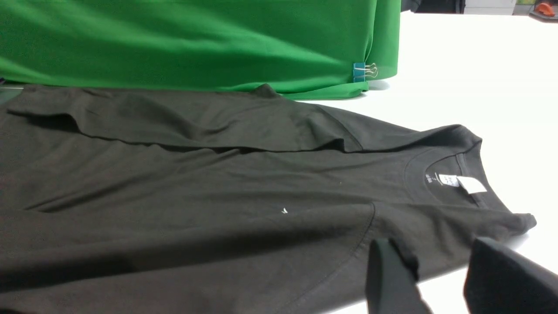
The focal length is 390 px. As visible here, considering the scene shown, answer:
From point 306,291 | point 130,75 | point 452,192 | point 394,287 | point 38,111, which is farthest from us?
point 130,75

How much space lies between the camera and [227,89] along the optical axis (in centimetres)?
66.5

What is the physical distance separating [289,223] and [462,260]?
14.9cm

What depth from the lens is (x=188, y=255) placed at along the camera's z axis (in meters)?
0.320

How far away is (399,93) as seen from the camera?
638 millimetres

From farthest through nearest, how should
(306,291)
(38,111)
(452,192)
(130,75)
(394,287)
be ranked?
(130,75) → (38,111) → (452,192) → (306,291) → (394,287)

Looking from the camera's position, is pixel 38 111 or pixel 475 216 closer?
pixel 475 216

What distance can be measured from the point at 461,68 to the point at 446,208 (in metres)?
0.477

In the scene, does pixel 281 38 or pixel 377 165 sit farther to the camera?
pixel 281 38

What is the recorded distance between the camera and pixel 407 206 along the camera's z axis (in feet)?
1.268

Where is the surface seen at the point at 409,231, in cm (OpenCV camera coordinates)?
(11.9, 6.2, 35.7)

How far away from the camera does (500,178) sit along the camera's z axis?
445mm

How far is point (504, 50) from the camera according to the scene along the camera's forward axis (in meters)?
0.857

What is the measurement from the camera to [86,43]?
2.047ft

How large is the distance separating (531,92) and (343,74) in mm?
318

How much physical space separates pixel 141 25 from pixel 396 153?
0.430 metres

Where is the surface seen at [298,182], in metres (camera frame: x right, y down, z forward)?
(0.022, 0.020, 0.425)

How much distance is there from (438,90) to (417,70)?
0.087 metres

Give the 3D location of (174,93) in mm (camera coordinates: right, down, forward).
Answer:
(-166, -112, 638)

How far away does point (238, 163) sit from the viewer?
452 mm

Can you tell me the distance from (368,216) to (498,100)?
403 millimetres

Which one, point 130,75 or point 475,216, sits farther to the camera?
point 130,75

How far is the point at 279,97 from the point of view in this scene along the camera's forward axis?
2.066 ft
